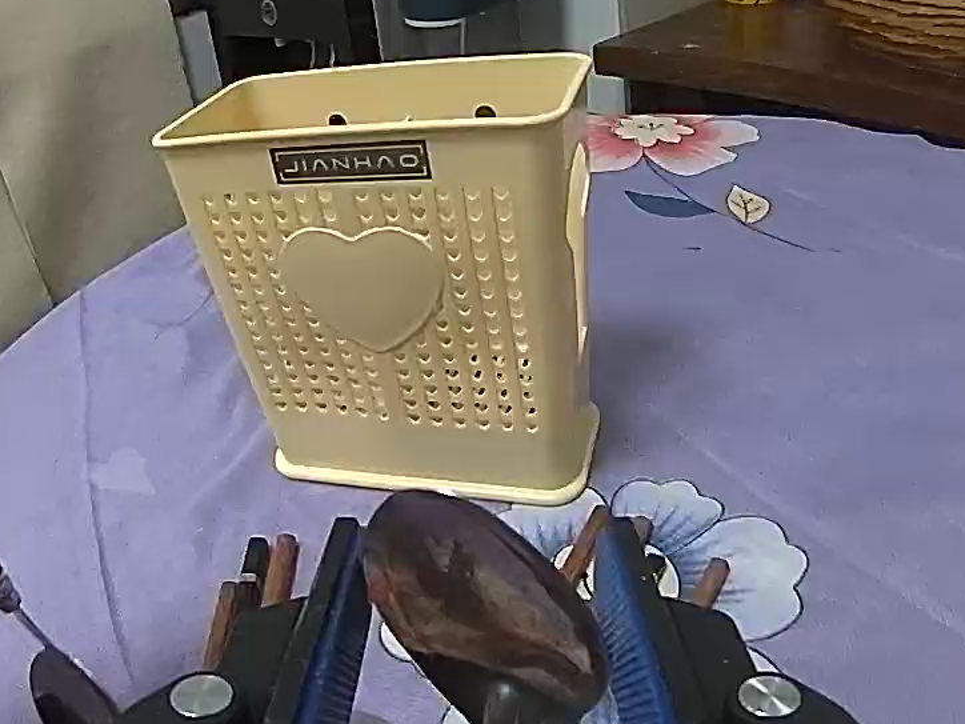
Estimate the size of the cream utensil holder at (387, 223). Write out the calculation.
Actual span ≈ 16.6 cm
Opposite edges: (371, 66), (379, 487)
Apparent span = √((379 − 371)² + (487 − 66)²) = 421 px
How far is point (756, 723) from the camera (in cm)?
7.3
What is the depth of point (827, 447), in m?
0.308
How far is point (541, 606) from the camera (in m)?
0.109
